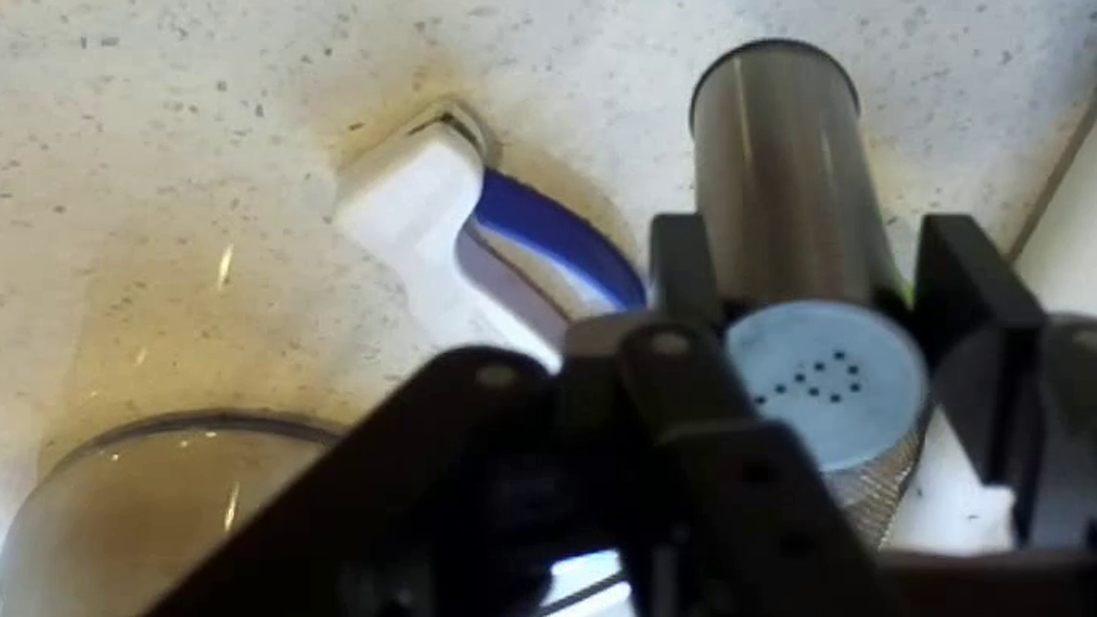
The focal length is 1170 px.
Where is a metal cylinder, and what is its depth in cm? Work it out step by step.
Location: (784, 177)
Edge pixels: (696, 204), (867, 164)
Span in the image = √((867 - 696)² + (204 - 164)²) = 176 px
Actual span ≈ 2.8 cm
Distance from the camera = focal length · actual span / span in the image = 1170 · 2.8 / 176 = 18.6 cm
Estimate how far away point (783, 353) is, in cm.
15.7
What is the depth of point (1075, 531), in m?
0.106
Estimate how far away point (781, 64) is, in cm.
20.0
